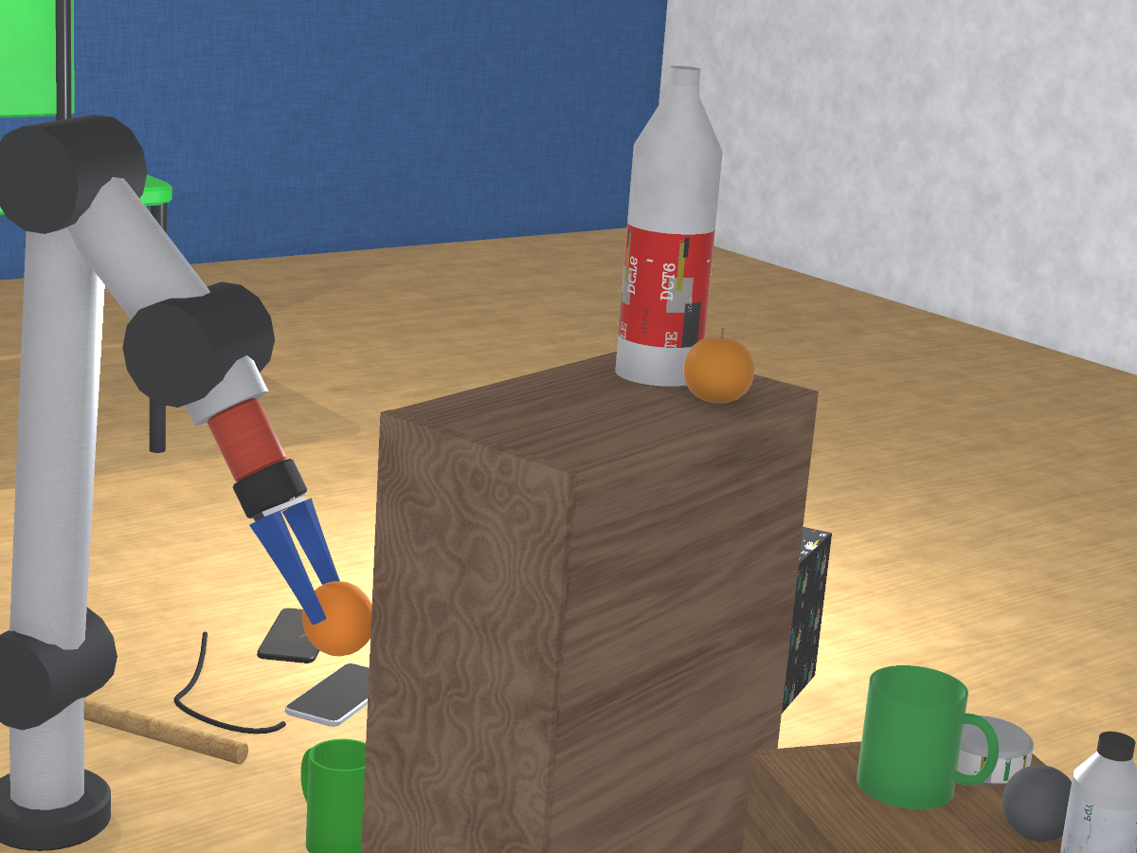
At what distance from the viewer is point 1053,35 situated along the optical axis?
428.9 cm

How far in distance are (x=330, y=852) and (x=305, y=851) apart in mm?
35

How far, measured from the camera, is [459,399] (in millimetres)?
1797

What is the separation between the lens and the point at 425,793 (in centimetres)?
179.7

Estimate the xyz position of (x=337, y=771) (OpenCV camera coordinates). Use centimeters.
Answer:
(-24.0, 36.0, 196.7)

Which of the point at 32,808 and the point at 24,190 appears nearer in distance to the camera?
the point at 24,190

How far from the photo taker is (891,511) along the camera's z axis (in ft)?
10.547

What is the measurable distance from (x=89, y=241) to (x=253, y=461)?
0.259 metres

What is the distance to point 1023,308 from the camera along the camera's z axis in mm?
4453

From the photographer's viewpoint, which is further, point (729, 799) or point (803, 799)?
point (729, 799)

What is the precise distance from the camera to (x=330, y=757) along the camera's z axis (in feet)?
6.675

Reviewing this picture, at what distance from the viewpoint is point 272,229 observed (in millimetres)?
4720

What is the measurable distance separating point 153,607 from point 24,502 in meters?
0.734

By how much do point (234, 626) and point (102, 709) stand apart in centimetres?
33.6

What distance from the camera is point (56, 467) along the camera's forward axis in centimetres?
187.2

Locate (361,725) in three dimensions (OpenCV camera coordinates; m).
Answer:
(-0.253, 0.365, 2.307)

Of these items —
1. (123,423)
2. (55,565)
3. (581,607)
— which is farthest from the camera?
(123,423)
